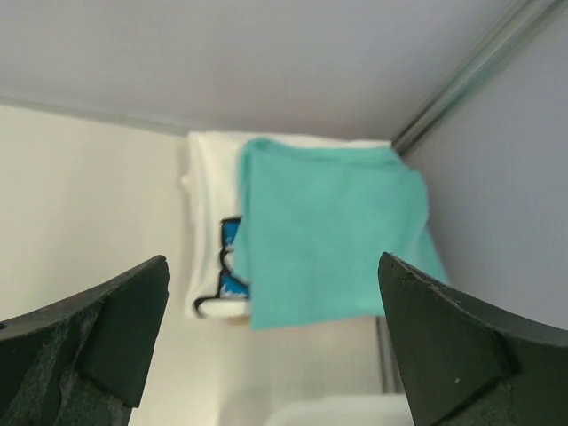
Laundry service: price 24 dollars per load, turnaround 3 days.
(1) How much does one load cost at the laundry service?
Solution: One load costs 24 dollars.
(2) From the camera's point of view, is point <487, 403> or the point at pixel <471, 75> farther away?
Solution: The point at pixel <471, 75>.
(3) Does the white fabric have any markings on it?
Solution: Yes, a patch of blue and black design shows on the part that isn't covered.
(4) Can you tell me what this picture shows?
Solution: A gripper's two dark fingers reach toward a teal cloth lying on top of a white one, on a pale surface in a corner between grey walls.
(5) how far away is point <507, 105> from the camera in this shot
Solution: Roughly 396 mm.
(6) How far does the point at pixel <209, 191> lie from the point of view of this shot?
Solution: Roughly 404 mm.
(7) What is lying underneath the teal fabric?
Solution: A white piece of fabric is underneath it.
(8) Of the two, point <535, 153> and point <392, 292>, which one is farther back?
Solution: Point <535, 153>.
